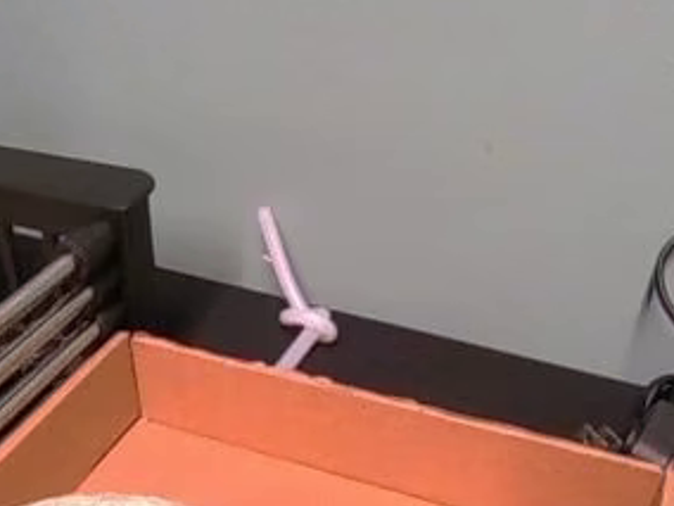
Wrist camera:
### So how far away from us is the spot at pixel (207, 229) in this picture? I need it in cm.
It's about 45.9cm away.

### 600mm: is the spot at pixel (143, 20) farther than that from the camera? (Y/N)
N

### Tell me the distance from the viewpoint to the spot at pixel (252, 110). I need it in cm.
Around 41.9cm.

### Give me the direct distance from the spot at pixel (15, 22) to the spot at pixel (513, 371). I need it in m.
Somewhere around 0.284m.

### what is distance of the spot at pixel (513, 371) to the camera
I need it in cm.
It's roughly 39.4cm from the lens.

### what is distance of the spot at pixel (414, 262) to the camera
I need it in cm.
41.8cm from the camera.

